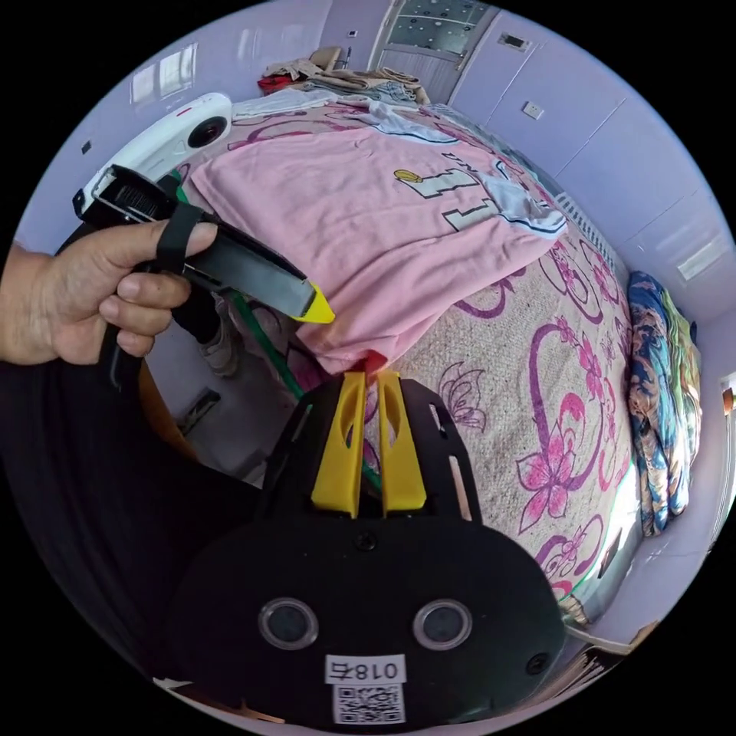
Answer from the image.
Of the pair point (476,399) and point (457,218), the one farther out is point (457,218).
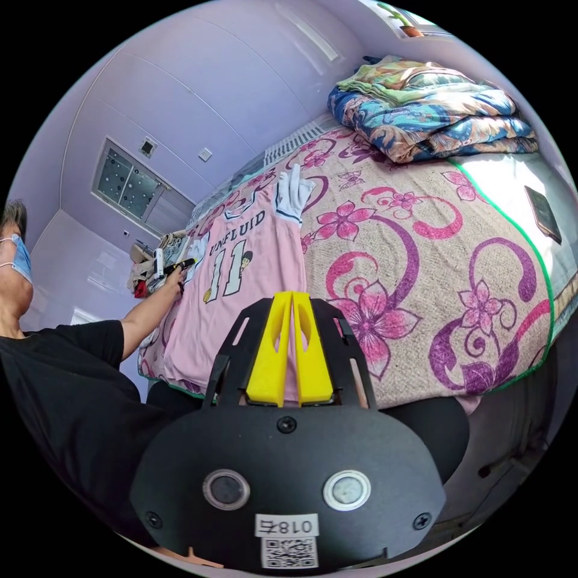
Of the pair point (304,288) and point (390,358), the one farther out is point (304,288).
